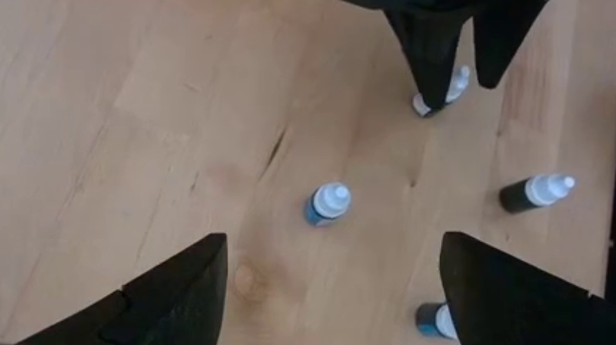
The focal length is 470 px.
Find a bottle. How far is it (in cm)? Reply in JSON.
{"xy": [542, 189], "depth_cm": 26.5}
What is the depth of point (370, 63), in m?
0.306
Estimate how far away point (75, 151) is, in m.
0.256
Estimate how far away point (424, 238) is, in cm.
28.2
